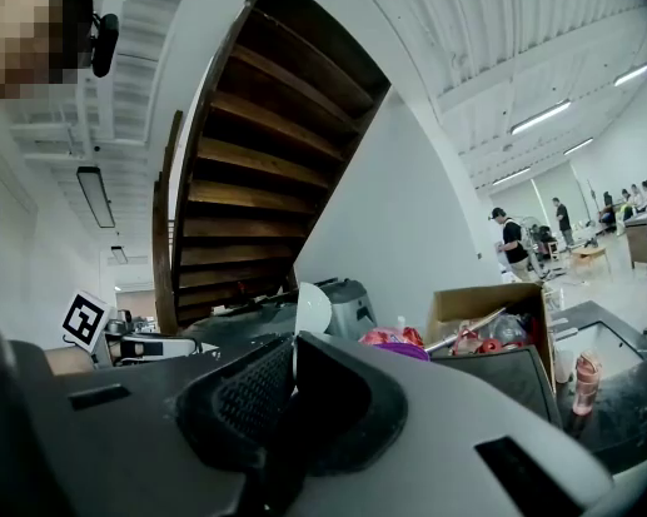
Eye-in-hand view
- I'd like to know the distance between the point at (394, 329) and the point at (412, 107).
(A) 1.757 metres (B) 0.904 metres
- (A)
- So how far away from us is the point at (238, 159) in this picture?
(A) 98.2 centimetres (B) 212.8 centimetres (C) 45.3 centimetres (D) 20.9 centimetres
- (A)
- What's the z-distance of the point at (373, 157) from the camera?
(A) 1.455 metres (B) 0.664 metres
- (A)
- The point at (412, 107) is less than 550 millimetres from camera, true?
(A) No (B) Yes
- (A)
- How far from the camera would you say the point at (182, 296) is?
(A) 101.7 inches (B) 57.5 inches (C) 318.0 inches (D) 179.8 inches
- (B)
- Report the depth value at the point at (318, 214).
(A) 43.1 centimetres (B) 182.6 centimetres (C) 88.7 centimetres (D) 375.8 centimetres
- (B)
